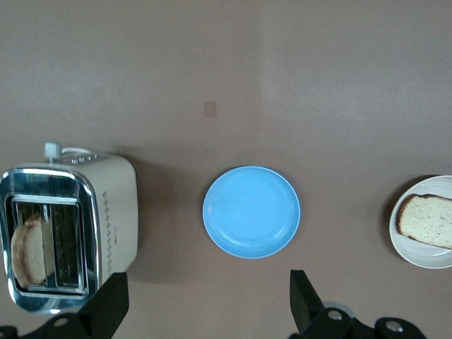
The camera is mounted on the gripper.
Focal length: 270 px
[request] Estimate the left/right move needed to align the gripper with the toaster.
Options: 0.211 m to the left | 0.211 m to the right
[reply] 0.211 m to the left
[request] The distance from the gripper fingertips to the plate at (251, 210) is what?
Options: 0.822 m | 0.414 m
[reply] 0.414 m
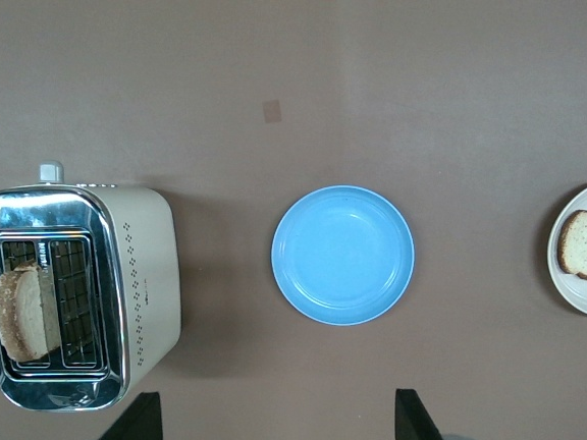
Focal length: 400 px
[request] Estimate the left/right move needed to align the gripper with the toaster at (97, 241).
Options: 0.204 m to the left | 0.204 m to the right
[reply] 0.204 m to the left
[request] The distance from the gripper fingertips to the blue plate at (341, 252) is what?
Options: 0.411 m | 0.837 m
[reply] 0.411 m
